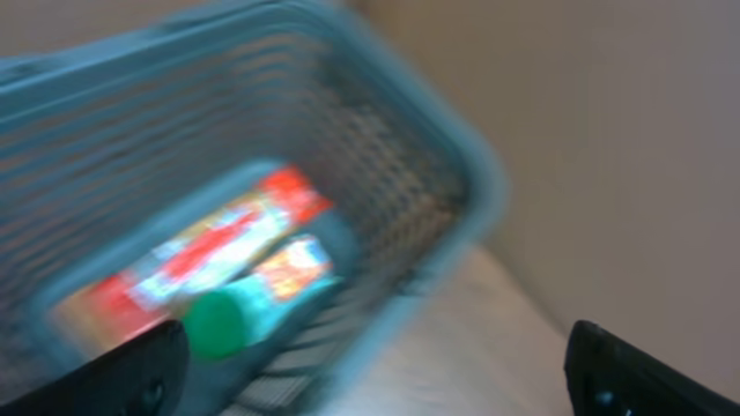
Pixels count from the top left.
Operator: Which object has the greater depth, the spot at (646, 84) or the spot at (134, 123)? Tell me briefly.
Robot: The spot at (646, 84) is more distant.
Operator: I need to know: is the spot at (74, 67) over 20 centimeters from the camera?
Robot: yes
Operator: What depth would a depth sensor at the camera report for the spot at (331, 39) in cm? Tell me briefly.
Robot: Around 40.9 centimeters.
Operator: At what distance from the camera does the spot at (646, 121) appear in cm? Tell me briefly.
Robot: 42.2 centimeters, roughly.
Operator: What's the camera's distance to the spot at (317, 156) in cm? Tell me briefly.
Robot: Maybe 53.1 centimeters.
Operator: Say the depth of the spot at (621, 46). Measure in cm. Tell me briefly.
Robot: I'd estimate 40.4 centimeters.
